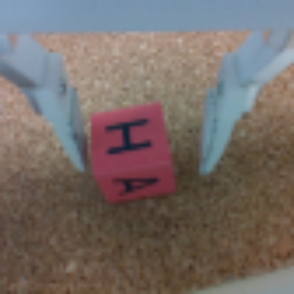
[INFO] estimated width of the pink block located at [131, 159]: 3.4 centimeters.
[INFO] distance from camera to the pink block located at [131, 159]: 16.0 centimeters.
